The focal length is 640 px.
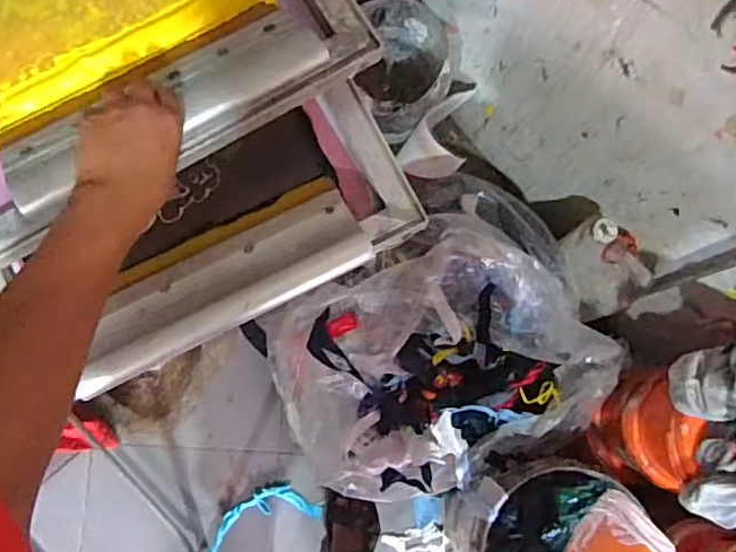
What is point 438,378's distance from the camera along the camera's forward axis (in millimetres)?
1134

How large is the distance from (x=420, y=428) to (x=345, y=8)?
757mm

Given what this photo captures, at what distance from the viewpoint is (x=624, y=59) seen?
3.254ft

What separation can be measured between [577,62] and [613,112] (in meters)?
0.103

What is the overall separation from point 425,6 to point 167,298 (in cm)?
89.2

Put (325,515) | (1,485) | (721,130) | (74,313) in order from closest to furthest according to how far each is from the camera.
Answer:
1. (1,485)
2. (74,313)
3. (721,130)
4. (325,515)

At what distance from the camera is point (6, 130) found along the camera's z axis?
608 millimetres

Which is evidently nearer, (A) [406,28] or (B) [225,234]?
(B) [225,234]

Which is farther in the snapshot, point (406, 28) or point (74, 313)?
point (406, 28)

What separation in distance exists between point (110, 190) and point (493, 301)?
2.461ft

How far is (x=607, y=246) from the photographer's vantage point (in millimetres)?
1204

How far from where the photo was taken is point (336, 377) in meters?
1.114

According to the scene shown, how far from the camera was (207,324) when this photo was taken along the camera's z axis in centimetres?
65.2

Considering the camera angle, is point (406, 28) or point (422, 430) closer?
point (422, 430)

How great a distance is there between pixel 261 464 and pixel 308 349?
380 mm

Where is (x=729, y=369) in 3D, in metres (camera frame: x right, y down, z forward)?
(0.503, 0.133, 0.890)

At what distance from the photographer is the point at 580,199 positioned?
1.332 m

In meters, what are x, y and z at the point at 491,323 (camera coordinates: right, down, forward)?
(0.211, 0.085, 1.099)

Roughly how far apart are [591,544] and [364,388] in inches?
24.37

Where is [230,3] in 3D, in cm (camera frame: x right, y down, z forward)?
(-14.0, -27.2, 65.8)

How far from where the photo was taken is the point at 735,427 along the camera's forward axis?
88.9 centimetres

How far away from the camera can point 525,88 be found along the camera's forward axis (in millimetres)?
1249

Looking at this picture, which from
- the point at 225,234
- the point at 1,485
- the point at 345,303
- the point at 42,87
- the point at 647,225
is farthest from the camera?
the point at 647,225
